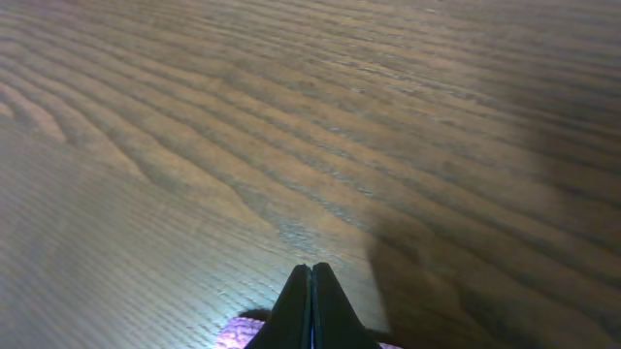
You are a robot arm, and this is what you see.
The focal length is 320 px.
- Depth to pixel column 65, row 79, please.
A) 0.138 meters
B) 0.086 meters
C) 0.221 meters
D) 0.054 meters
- C)
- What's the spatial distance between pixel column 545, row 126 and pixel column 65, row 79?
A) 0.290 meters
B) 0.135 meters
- A)
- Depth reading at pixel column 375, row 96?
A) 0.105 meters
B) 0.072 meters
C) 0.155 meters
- C)
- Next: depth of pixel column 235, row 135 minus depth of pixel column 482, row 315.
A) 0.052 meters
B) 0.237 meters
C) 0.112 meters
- A)
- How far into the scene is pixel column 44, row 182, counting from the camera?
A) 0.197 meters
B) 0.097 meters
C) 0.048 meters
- A)
